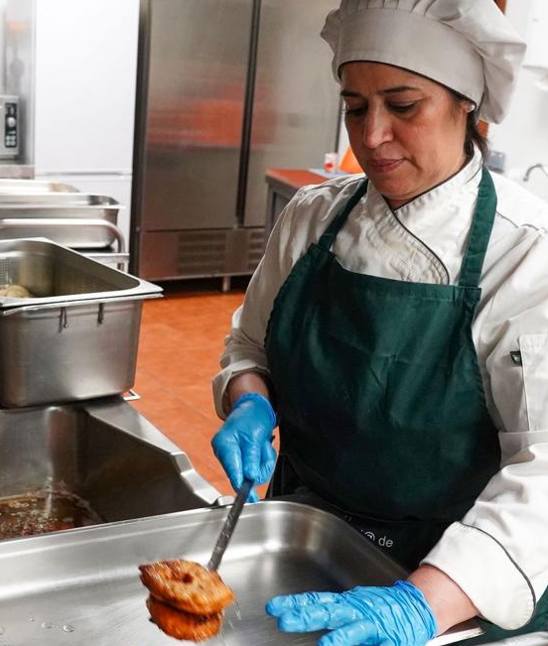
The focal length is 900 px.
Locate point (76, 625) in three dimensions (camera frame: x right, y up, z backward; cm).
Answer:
(-26, -39, -115)

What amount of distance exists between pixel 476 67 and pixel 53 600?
38.7 inches

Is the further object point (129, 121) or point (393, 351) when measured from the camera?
point (129, 121)

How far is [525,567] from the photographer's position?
1180 mm

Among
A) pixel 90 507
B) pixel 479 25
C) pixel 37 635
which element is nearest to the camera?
pixel 37 635

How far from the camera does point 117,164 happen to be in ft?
18.8

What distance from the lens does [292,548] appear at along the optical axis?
134 cm

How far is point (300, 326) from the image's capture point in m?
1.58

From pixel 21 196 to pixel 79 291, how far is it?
1.52 m

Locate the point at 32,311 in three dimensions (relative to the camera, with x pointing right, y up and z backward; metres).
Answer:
(-0.47, 0.02, -1.74)

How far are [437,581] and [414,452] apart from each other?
11.8 inches

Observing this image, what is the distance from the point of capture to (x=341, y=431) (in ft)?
4.85

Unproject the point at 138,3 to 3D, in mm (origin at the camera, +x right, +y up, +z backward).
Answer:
(-822, 1937, -5511)

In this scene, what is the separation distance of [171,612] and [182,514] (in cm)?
20

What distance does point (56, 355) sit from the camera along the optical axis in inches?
71.8

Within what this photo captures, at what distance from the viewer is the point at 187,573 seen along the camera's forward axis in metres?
1.12

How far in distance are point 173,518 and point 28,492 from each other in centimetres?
72

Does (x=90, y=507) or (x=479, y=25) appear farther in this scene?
(x=90, y=507)

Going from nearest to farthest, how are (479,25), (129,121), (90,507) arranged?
(479,25) < (90,507) < (129,121)

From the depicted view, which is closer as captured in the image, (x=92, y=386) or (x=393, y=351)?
(x=393, y=351)

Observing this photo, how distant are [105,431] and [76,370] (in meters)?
0.14

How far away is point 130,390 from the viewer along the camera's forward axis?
207 centimetres

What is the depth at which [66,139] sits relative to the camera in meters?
5.53
